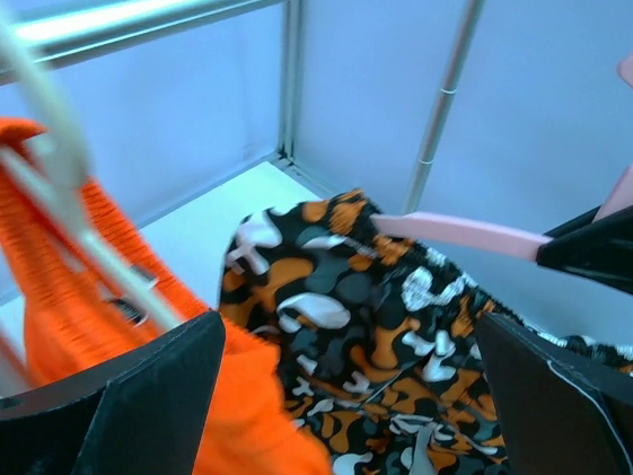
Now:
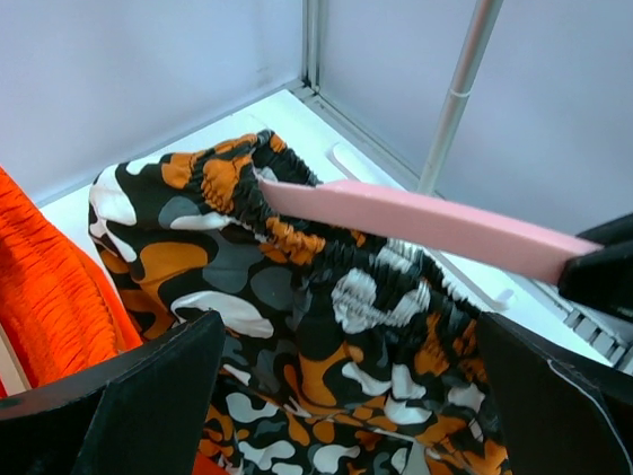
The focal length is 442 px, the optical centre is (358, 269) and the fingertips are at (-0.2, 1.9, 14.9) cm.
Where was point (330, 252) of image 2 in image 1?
[408, 255]
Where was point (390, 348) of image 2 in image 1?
[437, 319]
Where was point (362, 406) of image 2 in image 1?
[409, 370]
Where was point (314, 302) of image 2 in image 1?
[392, 290]
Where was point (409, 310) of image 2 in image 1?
[450, 294]
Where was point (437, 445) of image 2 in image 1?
[455, 402]
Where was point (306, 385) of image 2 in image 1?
[377, 352]
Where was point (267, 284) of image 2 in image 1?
[350, 286]
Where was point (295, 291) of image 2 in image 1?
[375, 287]
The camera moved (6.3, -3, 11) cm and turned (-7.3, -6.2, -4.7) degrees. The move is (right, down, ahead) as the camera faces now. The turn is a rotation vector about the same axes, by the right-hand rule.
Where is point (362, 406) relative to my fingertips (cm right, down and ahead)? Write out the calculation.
In image 1: (409, 370)
Lens distortion: small
With the camera's turn undone = (409, 370) rotated by (7.3, 6.2, 4.7) degrees = (450, 319)
Disparity in x = 450 - 362 = 88 px
Pixels from centre = 450 - 358 = 92 px
Depth = (focal length * move right - pixels from centre * move ahead) / disparity = (442 * 6.3 - 92 * 11) / 88 = (2784.6 - 1012) / 88 = 1772.6 / 88 = 20.1 cm
Right of the camera = (x - centre x) * depth / focal length = (362 - 358) * 20.1 / 442 = 0.2 cm
Down from the camera = (y - centre y) * depth / focal length = (406 - 269) * 20.1 / 442 = 6.2 cm
Offset = (right, down, depth) - fingertips = (0.2, 6.2, 20.1) - (-0.2, 1.9, 14.9) = (0.4, 4.3, 5.2) cm
Between the fingers? no
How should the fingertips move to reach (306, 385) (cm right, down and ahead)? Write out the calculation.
In image 1: (377, 352)
Lens distortion: small
With the camera's turn undone = (377, 352) rotated by (7.3, 6.2, 4.7) degrees = (420, 299)
Disparity in x = 420 - 306 = 114 px
Pixels from centre = 420 - 358 = 62 px
Depth = (focal length * move right - pixels from centre * move ahead) / disparity = (442 * 6.3 - 62 * 11) / 114 = (2784.6 - 682) / 114 = 2102.6 / 114 = 18.4 cm
Right of the camera = (x - centre x) * depth / focal length = (306 - 358) * 18.4 / 442 = -2.2 cm
Down from the camera = (y - centre y) * depth / focal length = (385 - 269) * 18.4 / 442 = 4.8 cm
Offset = (right, down, depth) - fingertips = (-2.2, 4.8, 18.4) - (-0.2, 1.9, 14.9) = (-2.0, 2.9, 3.5) cm
Between the fingers? no
